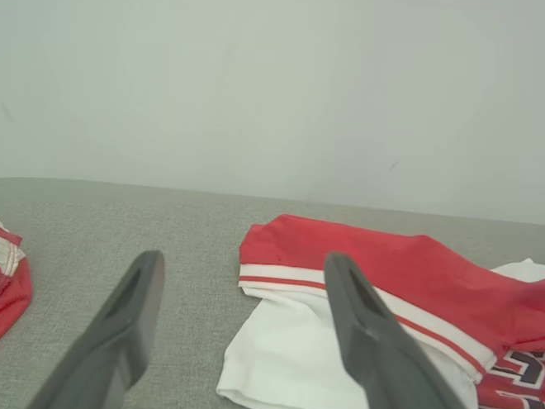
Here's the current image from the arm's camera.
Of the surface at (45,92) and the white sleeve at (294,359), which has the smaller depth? The white sleeve at (294,359), by the look of it.
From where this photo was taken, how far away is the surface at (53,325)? I'd estimate 230 mm.
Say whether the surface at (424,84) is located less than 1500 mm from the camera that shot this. yes
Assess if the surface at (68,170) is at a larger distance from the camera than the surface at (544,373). yes
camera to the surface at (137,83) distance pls Depth: 578 mm.
